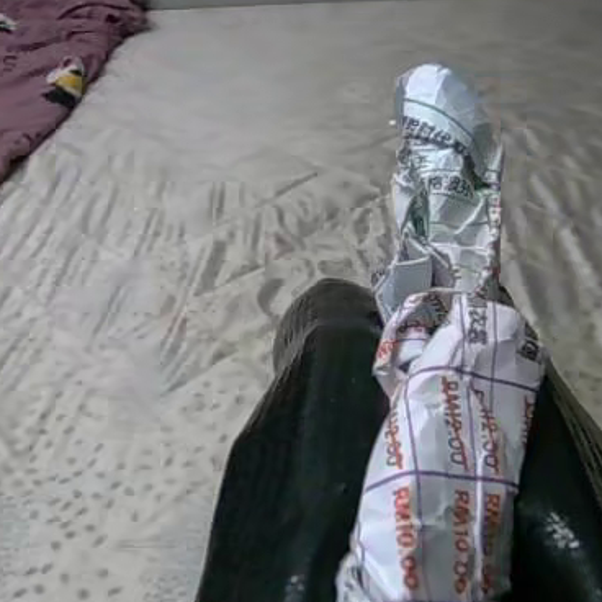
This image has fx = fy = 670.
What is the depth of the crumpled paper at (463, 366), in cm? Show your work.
True size ≈ 1.6 cm
Edge pixels: (376, 356), (542, 376)
Size in the image = sqrt((542 - 376)^2 + (376 - 356)^2) = 167 px
Depth = focal length * true size / size in the image = 670 * 1.6 / 167 = 6.4 cm
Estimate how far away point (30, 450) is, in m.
0.524
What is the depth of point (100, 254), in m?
0.726
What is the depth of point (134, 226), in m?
0.766
